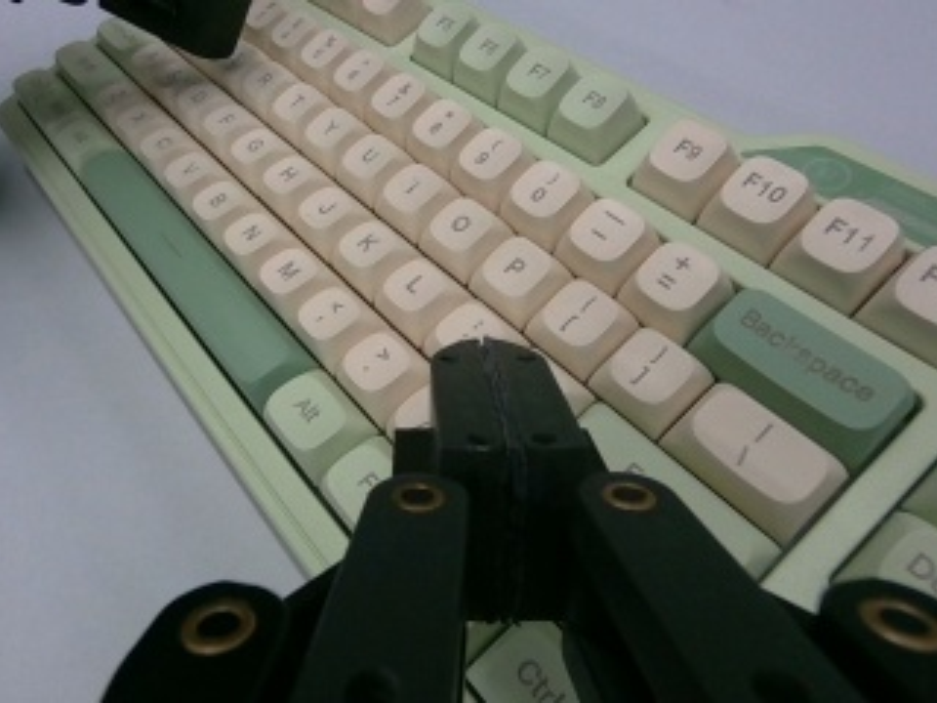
1. How broad is the Backspace key? I need it in millimeters. Format: JSON
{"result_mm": 17}
2. For this image, determine the depth of the Backspace key. I need it in millimeters. Format: JSON
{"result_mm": 115}
